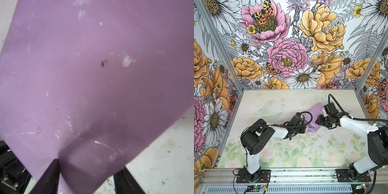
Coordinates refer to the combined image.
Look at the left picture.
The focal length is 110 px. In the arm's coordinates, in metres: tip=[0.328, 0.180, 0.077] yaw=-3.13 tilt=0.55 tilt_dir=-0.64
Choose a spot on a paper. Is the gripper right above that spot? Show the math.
Paper: at (85, 64)
Where the gripper would land: (106, 133)
Gap right in the image ≈ 0.005 m, ignoring height (the point only appears left of the landing spot because of the viewpoint)
Gap up in the image ≈ 0.075 m
Image right, in the arm's axes = (cos(yaw), sin(yaw)) = (cos(-3.13), sin(-3.13)) = (-1.000, -0.012)
Image up, in the arm's axes = (-sin(yaw), cos(yaw)) = (0.012, -1.000)
Move = gap right × image right + gap up × image up = 0.005 × (-1.000, -0.012) + 0.075 × (0.012, -1.000) = (-0.004, -0.075) m
New position = tip + move = (0.328, 0.180) + (-0.004, -0.075) = (0.324, 0.105) m
Length of the move = √((-0.004)² + (-0.075)²) = 0.075 m
Lined up (within 0.02 m)? 0.075 ≥ 0.02, so no
